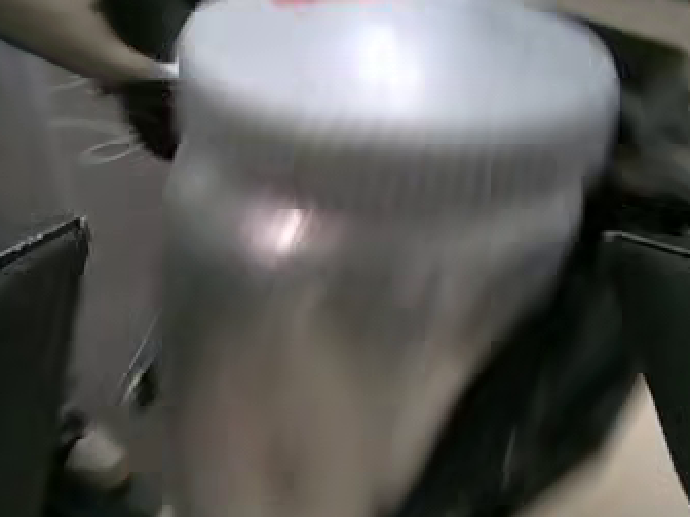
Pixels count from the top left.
[request] depth from camera for the spot at pixel [263, 185]
Use centimetres. Tell me briefly.
[reply] Depth: 8.7 centimetres.
[request] depth from camera for the spot at pixel [243, 74]
Use centimetres. Tell me briefly.
[reply] Depth: 8.9 centimetres.
[request] depth from camera for the spot at pixel [247, 154]
Use centimetres. Tell me briefly.
[reply] Depth: 8.6 centimetres.
[request] depth from camera for the spot at pixel [658, 267]
Use centimetres. Tell me briefly.
[reply] Depth: 9.5 centimetres.
